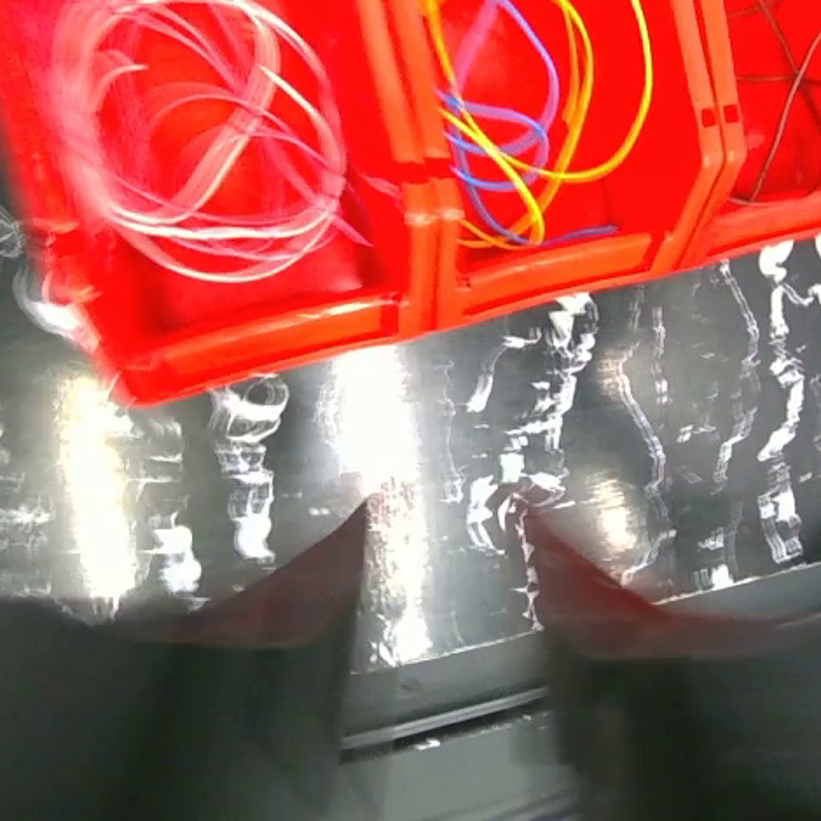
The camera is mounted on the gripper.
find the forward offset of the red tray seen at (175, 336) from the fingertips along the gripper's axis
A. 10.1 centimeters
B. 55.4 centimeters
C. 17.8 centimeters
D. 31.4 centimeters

A

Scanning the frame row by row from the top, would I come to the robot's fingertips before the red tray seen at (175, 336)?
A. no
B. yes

A

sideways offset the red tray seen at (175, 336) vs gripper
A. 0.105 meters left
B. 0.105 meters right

A

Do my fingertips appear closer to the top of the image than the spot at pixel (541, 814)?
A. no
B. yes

B

